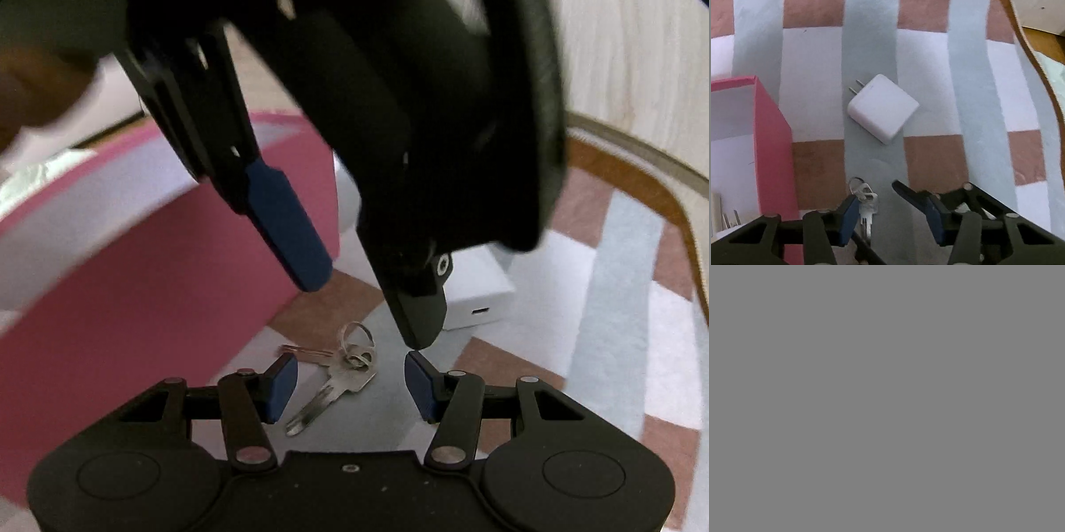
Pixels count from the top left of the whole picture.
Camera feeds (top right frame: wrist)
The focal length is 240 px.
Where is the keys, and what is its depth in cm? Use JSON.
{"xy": [865, 200], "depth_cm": 23.1}
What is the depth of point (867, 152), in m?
0.246
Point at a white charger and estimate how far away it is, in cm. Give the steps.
Location: (883, 112)
Opposite edges: (859, 90), (903, 125)
Apparent span = √((903 − 859)² + (125 − 90)²) = 56 px
Physical span ≈ 5.7 cm
Distance = focal length × physical span ÷ apparent span = 240 × 5.7 ÷ 56 = 24.4 cm
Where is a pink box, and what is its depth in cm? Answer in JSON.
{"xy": [773, 146], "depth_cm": 16.2}
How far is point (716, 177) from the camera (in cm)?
20.7
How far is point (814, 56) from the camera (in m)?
0.250
